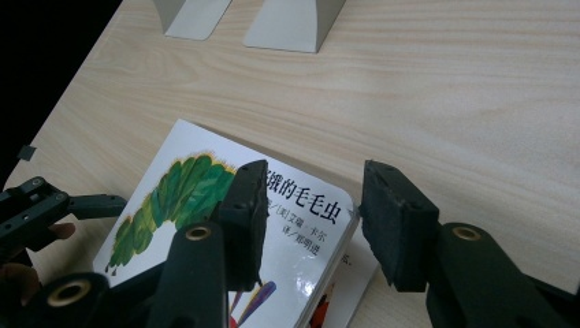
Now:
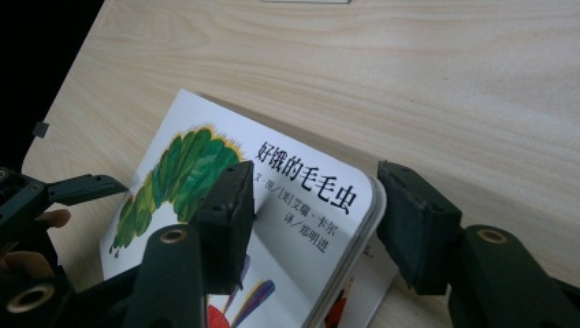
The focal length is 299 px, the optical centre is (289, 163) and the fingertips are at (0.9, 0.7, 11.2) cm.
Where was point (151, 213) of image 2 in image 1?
[151, 232]
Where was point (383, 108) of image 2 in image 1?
[342, 139]
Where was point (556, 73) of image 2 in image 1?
[464, 115]
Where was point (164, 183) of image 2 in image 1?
[165, 204]
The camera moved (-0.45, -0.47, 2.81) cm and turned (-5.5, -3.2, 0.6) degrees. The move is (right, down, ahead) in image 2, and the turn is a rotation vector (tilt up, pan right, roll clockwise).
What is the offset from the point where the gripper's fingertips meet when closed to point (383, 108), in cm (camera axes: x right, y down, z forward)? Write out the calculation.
Same point in image 1: (342, 139)
Lens distortion: small
With the camera's turn undone = (342, 139) rotated by (5.5, 3.2, -0.6) degrees = (360, 109)
Disparity in x = 360 - 383 = -23 px
Pixels from centre = 360 - 289 = 71 px
Depth = (focal length * move right - pixels from centre * move ahead) / disparity = (299 * (-0.45) - 71 * 2.81) / (-23) = (-134.55 - 199.51) / (-23) = -334.06 / (-23) = 14.5 cm
Right of the camera = (x - centre x) * depth / focal length = (383 - 289) * 14.5 / 299 = 4.6 cm
Down from the camera = (y - centre y) * depth / focal length = (108 - 163) * 14.5 / 299 = -2.7 cm
Offset = (right, down, depth) - fingertips = (4.6, -2.7, 14.5) - (0.9, 0.7, 11.2) = (3.7, -3.4, 3.3) cm
Would closing now pinch that exact spot? no
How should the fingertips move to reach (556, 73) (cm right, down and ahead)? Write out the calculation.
Same point in image 1: (464, 115)
Lens distortion: small
With the camera's turn undone = (464, 115) rotated by (5.5, 3.2, -0.6) degrees = (491, 81)
Disparity in x = 491 - 556 = -65 px
Pixels from centre = 491 - 289 = 202 px
Depth = (focal length * move right - pixels from centre * move ahead) / disparity = (299 * (-0.45) - 202 * 2.81) / (-65) = (-134.55 - 567.62) / (-65) = -702.17 / (-65) = 10.8 cm
Right of the camera = (x - centre x) * depth / focal length = (556 - 289) * 10.8 / 299 = 9.6 cm
Down from the camera = (y - centre y) * depth / focal length = (73 - 163) * 10.8 / 299 = -3.3 cm
Offset = (right, down, depth) - fingertips = (9.6, -3.3, 10.8) - (0.9, 0.7, 11.2) = (8.7, -4.0, -0.4) cm
Would closing now pinch that exact spot? no
